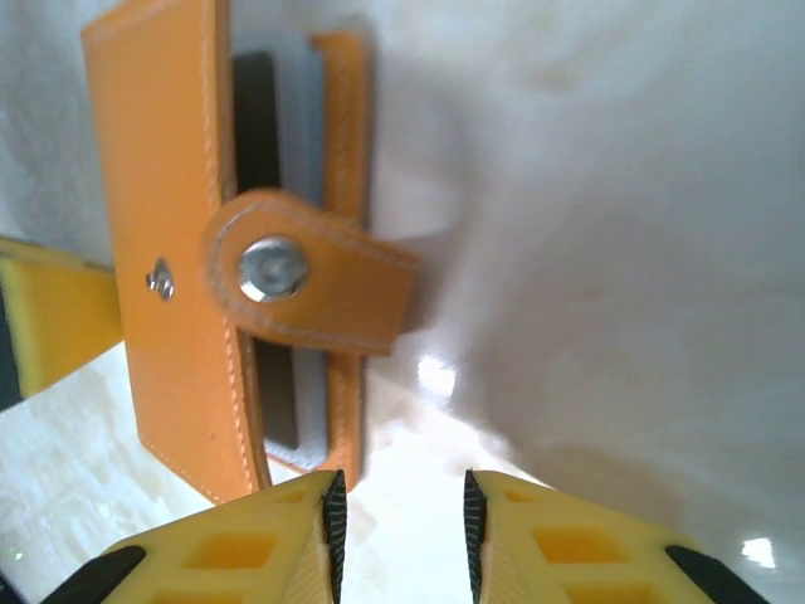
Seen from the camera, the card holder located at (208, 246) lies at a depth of 7.9 cm.
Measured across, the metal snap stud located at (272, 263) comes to 1.1 cm.
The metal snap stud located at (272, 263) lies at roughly 7.9 cm from the camera.
